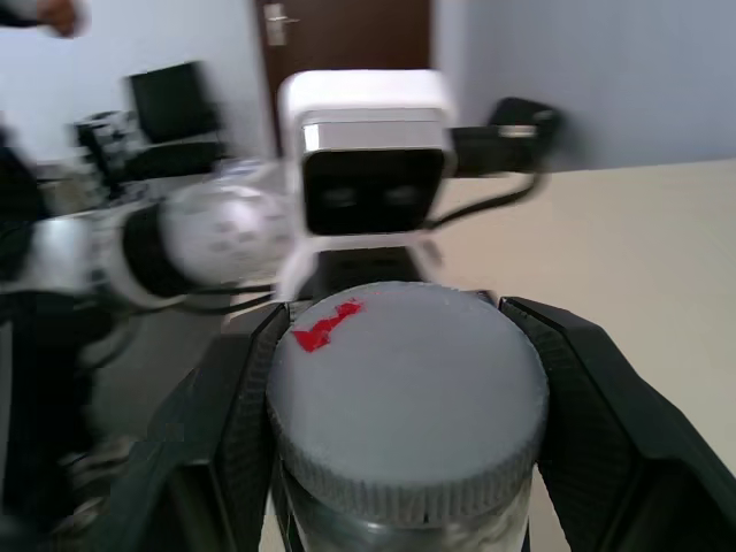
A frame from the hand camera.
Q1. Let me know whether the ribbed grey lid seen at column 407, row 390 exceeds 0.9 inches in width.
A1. yes

